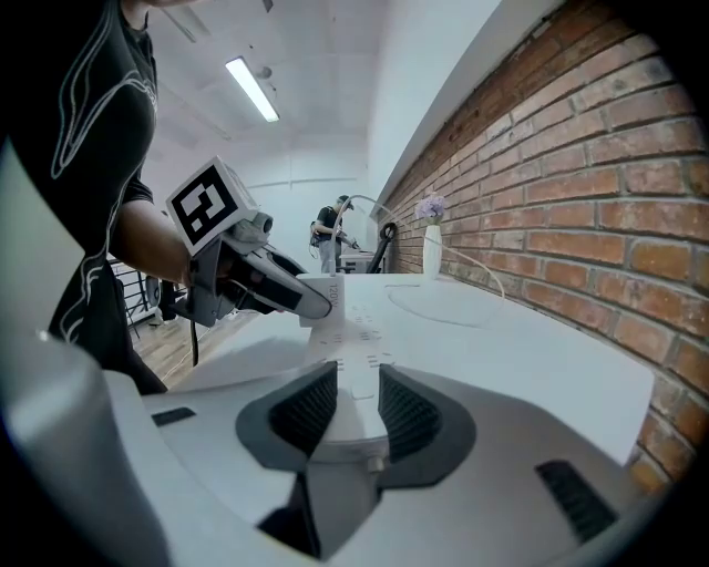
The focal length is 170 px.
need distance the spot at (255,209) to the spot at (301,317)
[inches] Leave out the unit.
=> 5.0
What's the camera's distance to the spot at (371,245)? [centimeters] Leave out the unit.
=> 291.0
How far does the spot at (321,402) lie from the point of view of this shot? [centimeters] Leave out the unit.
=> 8.6
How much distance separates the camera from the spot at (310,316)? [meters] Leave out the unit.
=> 0.175
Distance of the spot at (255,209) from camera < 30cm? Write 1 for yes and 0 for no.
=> 1
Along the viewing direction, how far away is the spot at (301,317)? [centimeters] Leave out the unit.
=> 18.6
